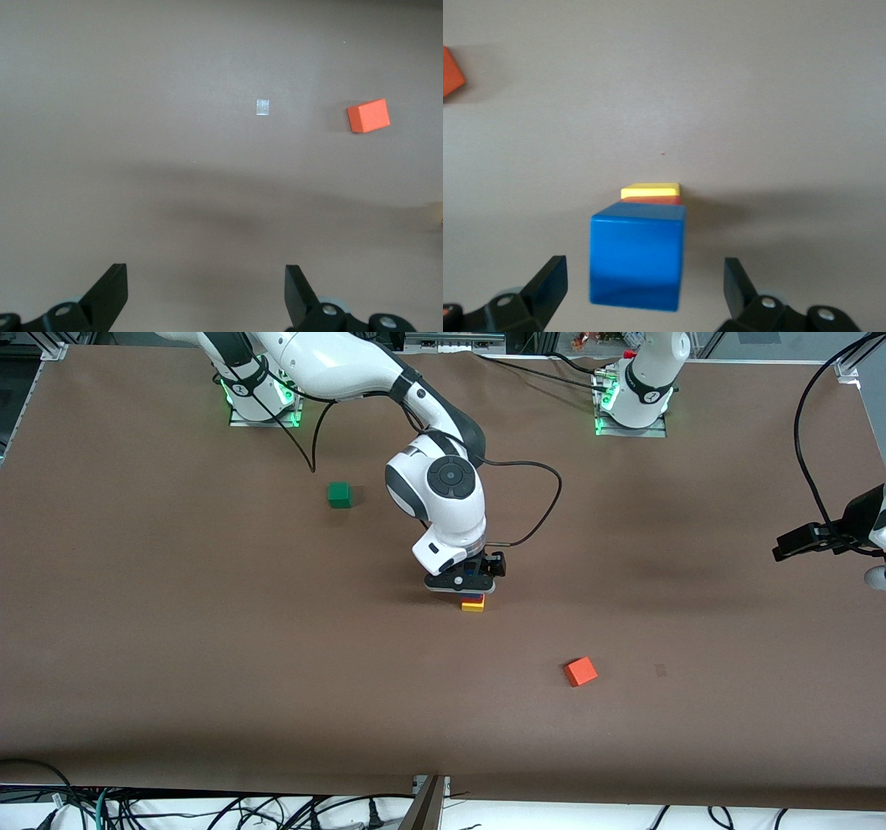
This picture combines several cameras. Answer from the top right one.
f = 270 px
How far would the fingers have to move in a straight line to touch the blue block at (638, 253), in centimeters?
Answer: The distance from the fingertips to the blue block at (638, 253) is 3 cm.
